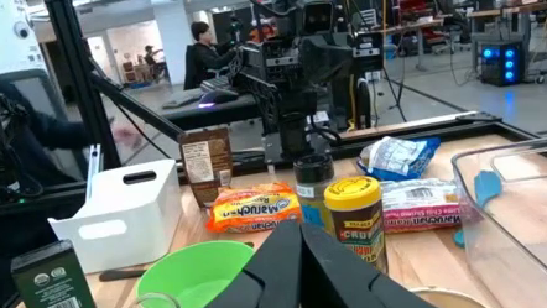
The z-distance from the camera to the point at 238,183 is 73.1 cm.
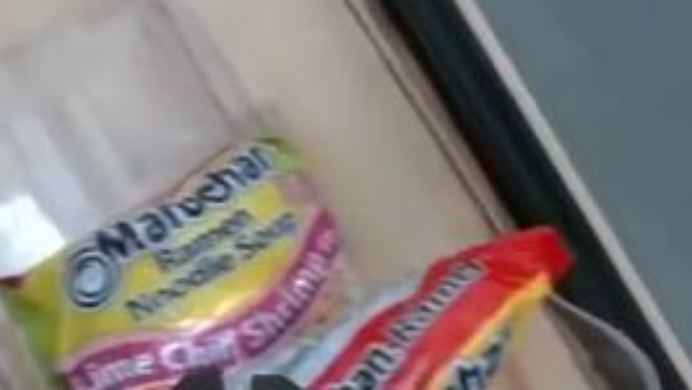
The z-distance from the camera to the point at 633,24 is 173.7 cm.
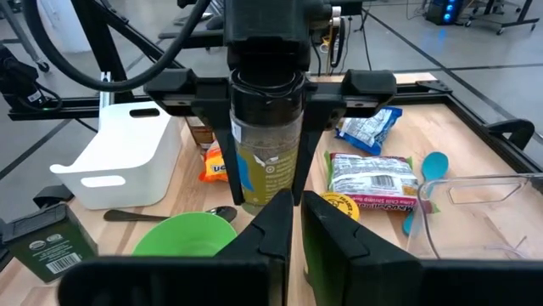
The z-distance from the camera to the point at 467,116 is 55.0 cm.
